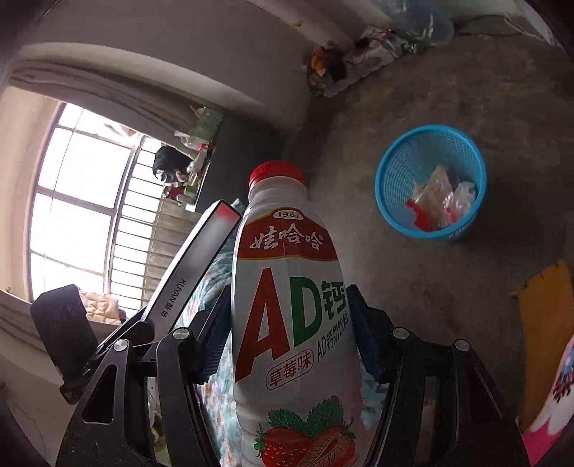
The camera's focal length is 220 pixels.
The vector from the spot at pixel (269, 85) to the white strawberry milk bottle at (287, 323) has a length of 1.30 meters.
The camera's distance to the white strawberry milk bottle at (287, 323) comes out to 0.08 meters.
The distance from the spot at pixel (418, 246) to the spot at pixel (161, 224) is 2.42 meters.
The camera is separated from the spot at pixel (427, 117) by 0.55 meters.
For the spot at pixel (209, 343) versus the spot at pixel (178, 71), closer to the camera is the spot at pixel (209, 343).
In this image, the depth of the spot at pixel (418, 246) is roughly 0.53 meters.
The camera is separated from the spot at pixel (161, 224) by 2.13 meters.
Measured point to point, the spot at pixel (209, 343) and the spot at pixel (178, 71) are 1.32 meters apart.
